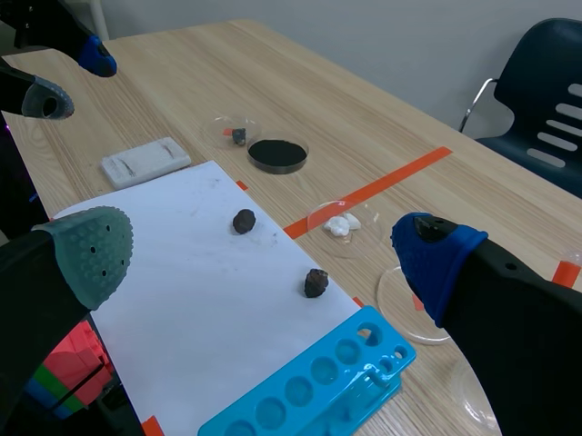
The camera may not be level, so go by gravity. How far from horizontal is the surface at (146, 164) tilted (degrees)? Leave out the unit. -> 3
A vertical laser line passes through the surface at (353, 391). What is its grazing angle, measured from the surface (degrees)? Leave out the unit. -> 19
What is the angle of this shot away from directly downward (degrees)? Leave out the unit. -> 44
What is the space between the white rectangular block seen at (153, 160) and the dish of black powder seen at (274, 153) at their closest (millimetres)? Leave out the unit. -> 83
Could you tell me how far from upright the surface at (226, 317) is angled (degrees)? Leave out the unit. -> 90
